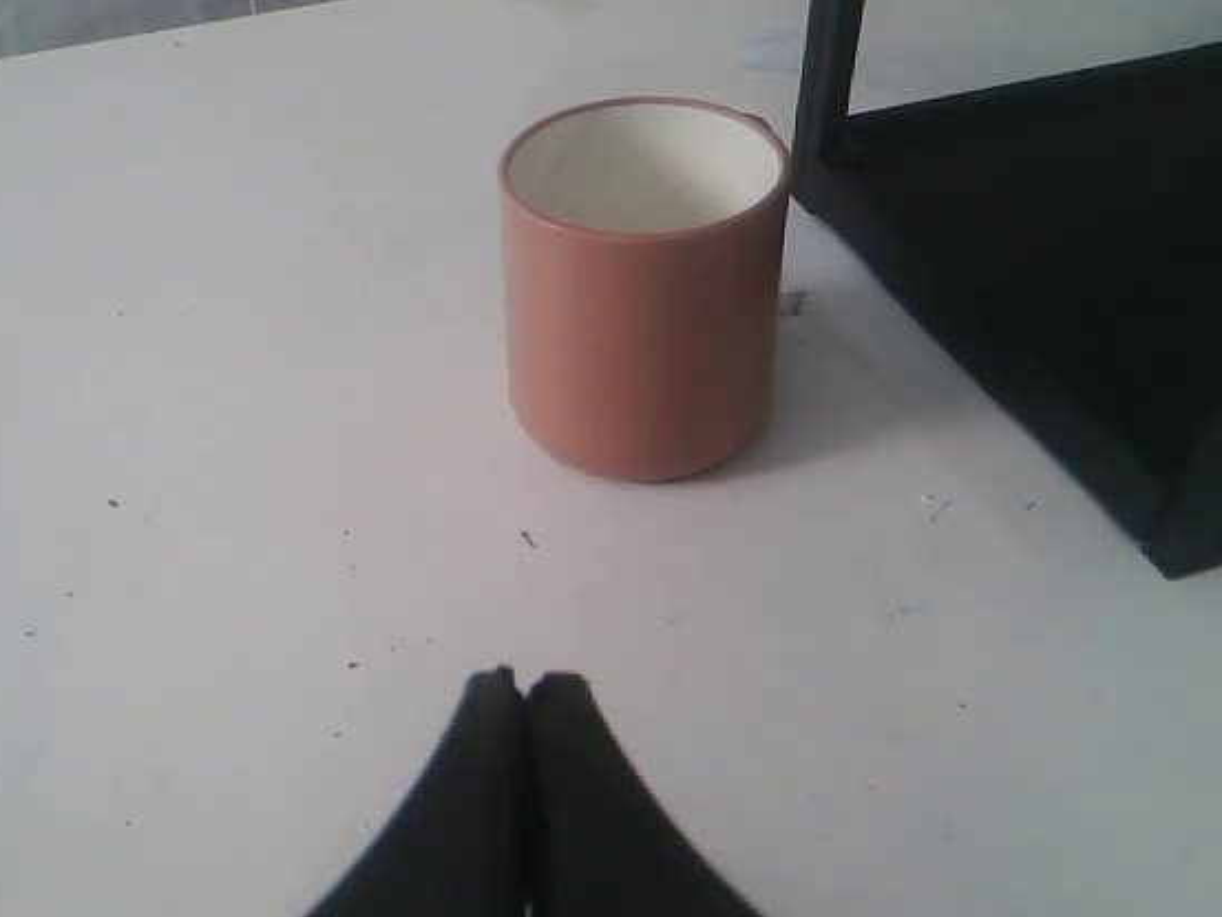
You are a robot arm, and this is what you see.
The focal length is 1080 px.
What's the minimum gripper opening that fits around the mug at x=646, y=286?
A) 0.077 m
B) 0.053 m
A
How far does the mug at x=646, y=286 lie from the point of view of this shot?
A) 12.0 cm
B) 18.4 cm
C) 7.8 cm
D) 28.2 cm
D
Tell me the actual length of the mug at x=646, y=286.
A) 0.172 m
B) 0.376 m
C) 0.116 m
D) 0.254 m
C
